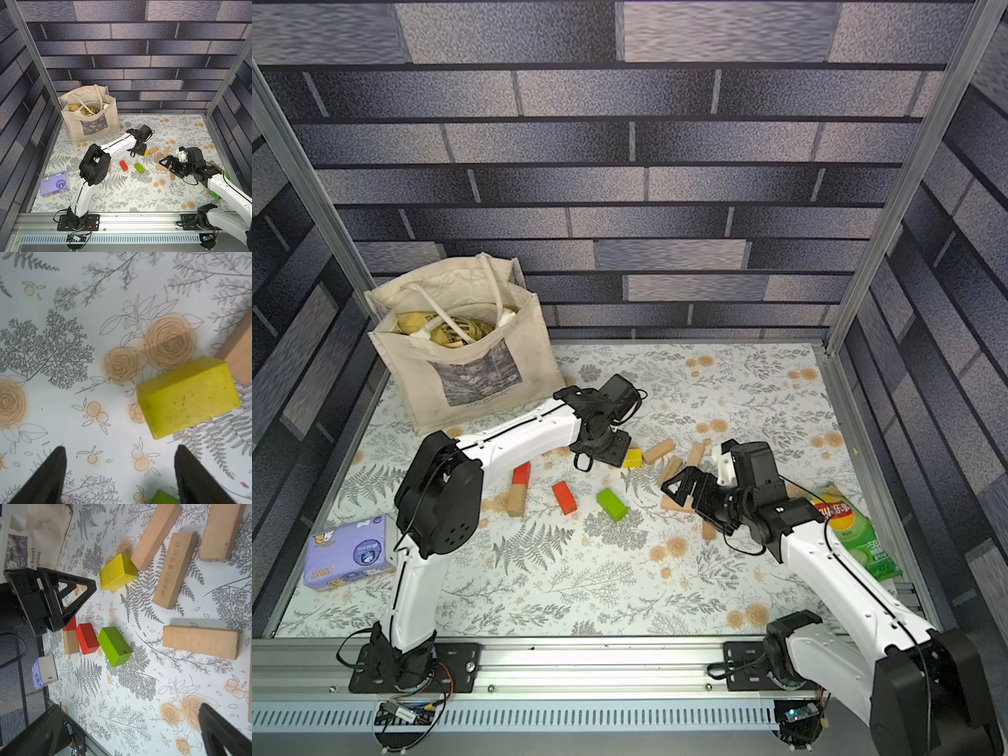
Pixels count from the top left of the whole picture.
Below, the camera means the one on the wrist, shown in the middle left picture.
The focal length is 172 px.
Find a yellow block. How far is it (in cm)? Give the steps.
Location: (187, 396)
Opposite edges: (143, 413), (231, 377)
Size in the image = √((231 - 143)² + (413 - 377)²) = 95 px
Physical size ≈ 5.9 cm
Depth = focal length · physical size / size in the image = 172 · 5.9 / 95 = 10.7 cm
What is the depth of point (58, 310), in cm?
13.6
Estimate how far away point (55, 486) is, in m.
0.084
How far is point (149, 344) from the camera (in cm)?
13.5
